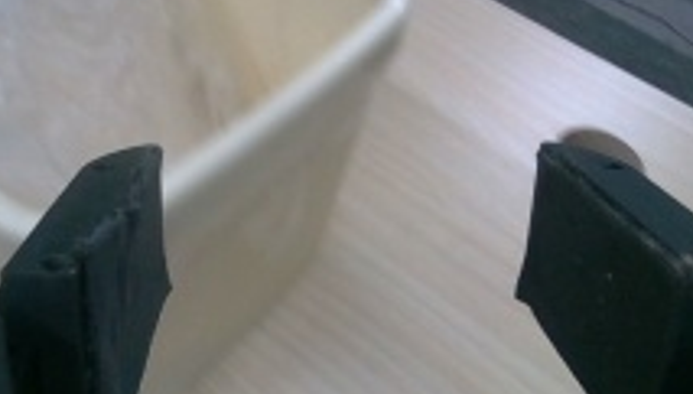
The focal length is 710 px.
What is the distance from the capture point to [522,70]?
0.439 m

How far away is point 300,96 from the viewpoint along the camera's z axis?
0.190 m

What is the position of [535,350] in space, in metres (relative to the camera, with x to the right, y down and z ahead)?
(0.082, 0.067, 0.327)

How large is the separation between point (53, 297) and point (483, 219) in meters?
0.315

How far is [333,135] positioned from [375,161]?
5.76 inches

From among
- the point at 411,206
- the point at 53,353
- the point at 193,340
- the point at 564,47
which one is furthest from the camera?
the point at 564,47

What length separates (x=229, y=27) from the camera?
0.302 metres

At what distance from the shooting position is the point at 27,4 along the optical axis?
0.704ft

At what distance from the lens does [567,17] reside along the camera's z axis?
5.035 ft

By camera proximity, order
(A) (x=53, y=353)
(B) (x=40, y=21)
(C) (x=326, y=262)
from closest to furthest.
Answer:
1. (A) (x=53, y=353)
2. (B) (x=40, y=21)
3. (C) (x=326, y=262)

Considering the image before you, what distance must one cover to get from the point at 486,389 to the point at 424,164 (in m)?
0.121

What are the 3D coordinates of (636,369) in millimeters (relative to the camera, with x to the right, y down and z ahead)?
(31, 18, 80)

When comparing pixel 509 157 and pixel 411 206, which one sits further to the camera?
pixel 509 157

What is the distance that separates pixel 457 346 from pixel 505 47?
0.212 meters

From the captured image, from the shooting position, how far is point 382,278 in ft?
1.098

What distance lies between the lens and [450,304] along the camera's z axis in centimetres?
33.3

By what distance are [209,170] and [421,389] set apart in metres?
0.173

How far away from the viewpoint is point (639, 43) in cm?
152.3

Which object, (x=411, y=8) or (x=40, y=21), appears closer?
(x=40, y=21)

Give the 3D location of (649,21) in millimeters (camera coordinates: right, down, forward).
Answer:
(655, -385, 1575)

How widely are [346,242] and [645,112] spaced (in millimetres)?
213

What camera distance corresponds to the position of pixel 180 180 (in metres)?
0.166

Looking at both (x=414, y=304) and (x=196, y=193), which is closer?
(x=196, y=193)
